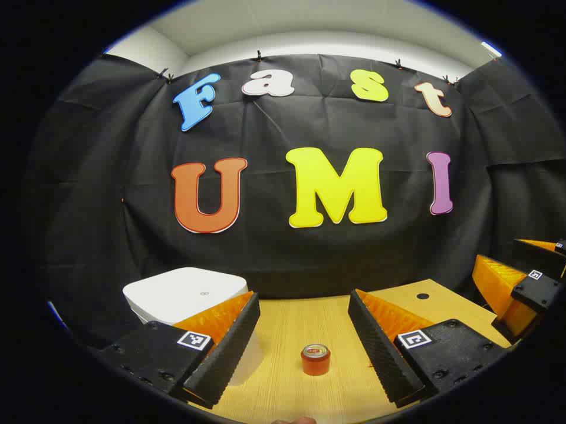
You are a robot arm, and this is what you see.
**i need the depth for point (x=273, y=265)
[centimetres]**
60.0

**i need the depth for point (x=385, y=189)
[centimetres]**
57.0

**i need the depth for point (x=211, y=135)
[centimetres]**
64.0

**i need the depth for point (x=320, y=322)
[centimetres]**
51.2

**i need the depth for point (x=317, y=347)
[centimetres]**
29.6

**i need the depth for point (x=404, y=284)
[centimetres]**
58.1

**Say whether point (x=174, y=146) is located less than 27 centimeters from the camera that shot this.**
No.

